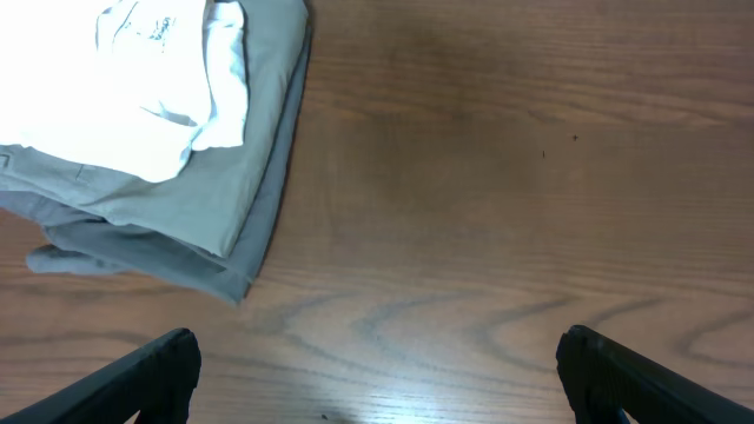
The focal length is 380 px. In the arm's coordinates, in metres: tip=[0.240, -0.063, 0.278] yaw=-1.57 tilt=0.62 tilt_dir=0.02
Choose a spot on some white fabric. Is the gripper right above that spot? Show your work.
White fabric: at (116, 106)
Spot straight below the gripper: (381, 294)
Error right in the picture ~ -0.222 m
Error up in the picture ~ 0.154 m
Picture right, in the arm's axes = (cos(yaw), sin(yaw)) = (cos(-1.57), sin(-1.57)) = (0.001, -1.000)
Picture up, in the arm's axes = (-sin(yaw), cos(yaw)) = (1.000, 0.001)
Move = error right * picture right + error up * picture up = -0.222 * (0.001, -1.000) + 0.154 * (1.000, 0.001) = (0.154, 0.222) m
New position = tip + move = (0.240, -0.063) + (0.154, 0.222) = (0.394, 0.159) m
Distance to move = sqrt(0.154**2 + 0.222**2) = 0.270 m
Lined up (within 0.02 m)? 0.270 >= 0.02, so no
